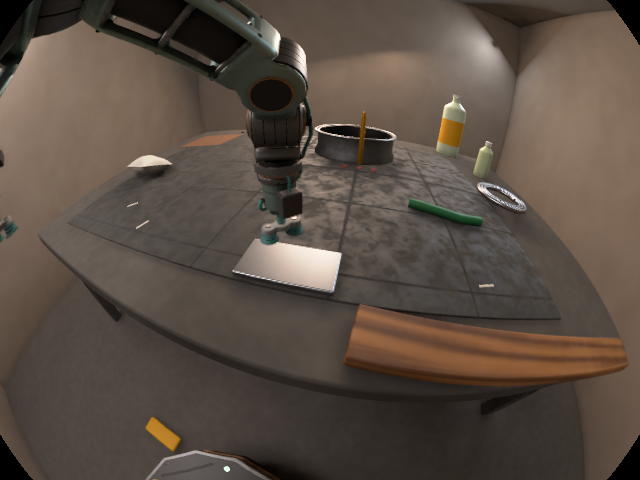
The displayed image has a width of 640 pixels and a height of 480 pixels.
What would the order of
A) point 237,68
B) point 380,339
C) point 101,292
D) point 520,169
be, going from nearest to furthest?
point 237,68 → point 380,339 → point 101,292 → point 520,169

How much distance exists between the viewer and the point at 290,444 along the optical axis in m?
0.67

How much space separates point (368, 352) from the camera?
279mm

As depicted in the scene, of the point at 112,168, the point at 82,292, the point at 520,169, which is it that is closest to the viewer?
the point at 82,292

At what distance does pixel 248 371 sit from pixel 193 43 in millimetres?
424

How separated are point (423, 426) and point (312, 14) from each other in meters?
3.61

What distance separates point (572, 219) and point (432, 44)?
2.24 meters

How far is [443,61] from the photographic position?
1.70 meters

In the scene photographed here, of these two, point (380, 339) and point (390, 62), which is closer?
point (380, 339)

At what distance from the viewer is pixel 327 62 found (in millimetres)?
2022

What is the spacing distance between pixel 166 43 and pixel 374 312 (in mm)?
416

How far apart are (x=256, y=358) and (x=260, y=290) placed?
0.445 ft

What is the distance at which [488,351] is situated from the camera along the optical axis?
25.9 cm

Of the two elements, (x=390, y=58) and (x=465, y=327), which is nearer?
(x=465, y=327)

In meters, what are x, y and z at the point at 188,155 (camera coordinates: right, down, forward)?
(-0.798, -0.513, 1.143)

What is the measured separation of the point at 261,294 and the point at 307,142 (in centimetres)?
27.1

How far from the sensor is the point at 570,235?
1.00 metres

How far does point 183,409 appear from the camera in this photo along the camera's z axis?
720 millimetres

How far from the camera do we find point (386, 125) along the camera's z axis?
2.35 meters

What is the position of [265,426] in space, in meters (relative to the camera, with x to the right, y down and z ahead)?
(-0.239, 0.818, 0.732)

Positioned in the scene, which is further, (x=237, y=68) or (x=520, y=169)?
(x=520, y=169)

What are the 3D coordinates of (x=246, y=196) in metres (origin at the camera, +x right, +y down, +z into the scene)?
(-0.235, -0.139, 0.688)

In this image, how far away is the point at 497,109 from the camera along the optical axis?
180.9 cm
